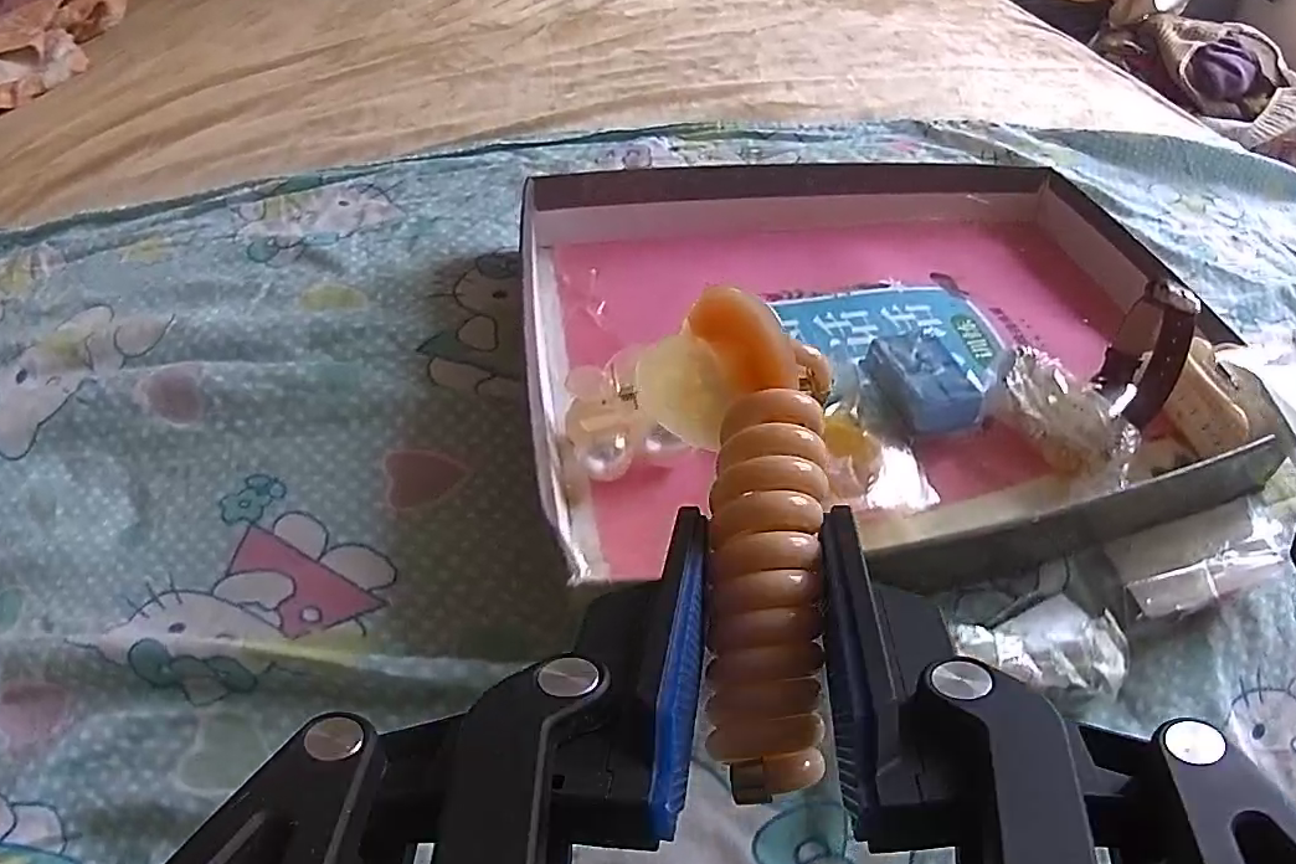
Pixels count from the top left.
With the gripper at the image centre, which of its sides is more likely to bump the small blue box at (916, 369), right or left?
right
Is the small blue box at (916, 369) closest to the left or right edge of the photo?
right
